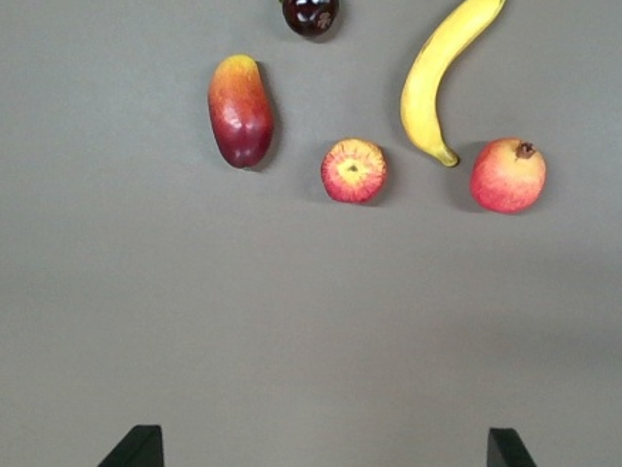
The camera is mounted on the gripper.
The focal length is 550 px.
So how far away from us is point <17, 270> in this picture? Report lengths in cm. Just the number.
72.1
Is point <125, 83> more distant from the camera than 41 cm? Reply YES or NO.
YES
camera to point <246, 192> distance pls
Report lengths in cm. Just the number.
66.2
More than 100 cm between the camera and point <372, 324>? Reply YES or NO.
NO
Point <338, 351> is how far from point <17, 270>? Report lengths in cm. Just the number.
41.6
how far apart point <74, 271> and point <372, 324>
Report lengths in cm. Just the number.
37.6
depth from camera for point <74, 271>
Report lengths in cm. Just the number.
70.9
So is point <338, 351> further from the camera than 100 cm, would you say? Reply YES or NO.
NO
